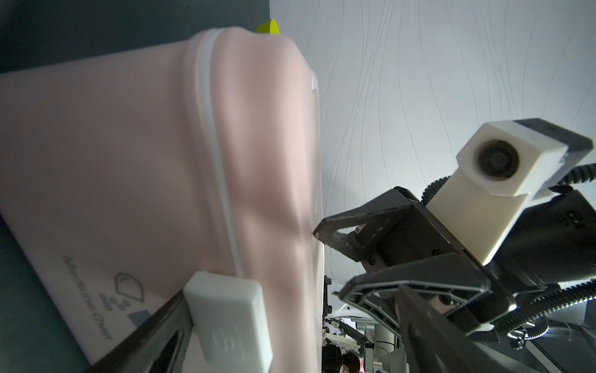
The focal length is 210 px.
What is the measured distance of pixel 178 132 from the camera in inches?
2.72

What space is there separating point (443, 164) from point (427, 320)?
0.696 meters

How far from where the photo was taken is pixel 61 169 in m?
0.083

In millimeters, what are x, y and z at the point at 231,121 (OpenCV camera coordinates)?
(-19, -17, 64)

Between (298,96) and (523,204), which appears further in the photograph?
(523,204)

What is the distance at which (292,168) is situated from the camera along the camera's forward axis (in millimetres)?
76

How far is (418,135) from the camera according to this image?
63.4 centimetres

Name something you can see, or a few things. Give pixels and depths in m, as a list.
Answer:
- white clasp (232, 309): 0.084 m
- pink medicine box (128, 145): 0.075 m

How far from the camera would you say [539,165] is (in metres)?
0.115

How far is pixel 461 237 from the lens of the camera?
147 millimetres

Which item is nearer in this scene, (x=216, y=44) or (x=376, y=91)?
(x=216, y=44)

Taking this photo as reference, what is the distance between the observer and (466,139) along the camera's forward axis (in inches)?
24.14

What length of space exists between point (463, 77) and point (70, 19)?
2.621 feet

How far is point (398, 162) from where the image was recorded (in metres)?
0.653

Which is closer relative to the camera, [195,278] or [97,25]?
[195,278]

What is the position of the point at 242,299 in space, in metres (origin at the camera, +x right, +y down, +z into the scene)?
(-0.021, 0.044, 0.083)

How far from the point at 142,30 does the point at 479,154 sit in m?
0.284

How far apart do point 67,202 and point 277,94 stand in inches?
3.94
